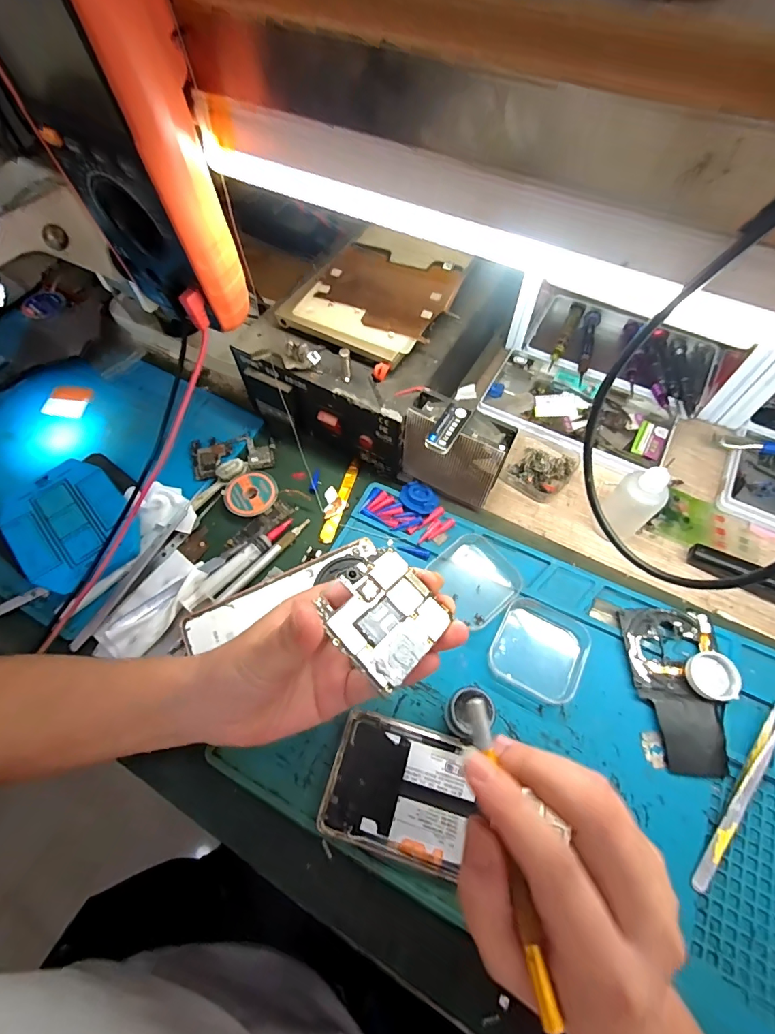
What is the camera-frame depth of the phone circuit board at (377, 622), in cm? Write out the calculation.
Edges: (340, 576), (421, 660)
Real span across the view ≈ 6.0 cm
Span in pixels = √((421 − 340)² + (660 − 576)²) = 117 px
Focal length ≈ 440 px
Depth = focal length × real span ÷ span in pixels = 440 × 6.0 ÷ 117 = 22.6 cm
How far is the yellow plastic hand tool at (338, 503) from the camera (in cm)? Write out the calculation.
Edges: (355, 461), (321, 543)
Real span across the view ≈ 8.0 cm
Span in pixels = √((355 − 321)² + (543 − 461)²) = 89 px
Depth = focal length × real span ÷ span in pixels = 440 × 8.0 ÷ 89 = 39.6 cm
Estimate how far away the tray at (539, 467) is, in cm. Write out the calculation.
Edges: (509, 450), (570, 481)
Real span across the view ≈ 6.3 cm
Span in pixels = √((570 − 509)² + (481 − 450)²) = 68 px
Depth = focal length × real span ÷ span in pixels = 440 × 6.3 ÷ 68 = 40.8 cm
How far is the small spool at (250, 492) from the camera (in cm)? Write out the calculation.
Edges: (222, 494), (277, 494)
Real span across the view ≈ 5.0 cm
Span in pixels = 277 − 222 = 55 px
Depth = focal length × real span ÷ span in pixels = 440 × 5.0 ÷ 55 = 40.0 cm
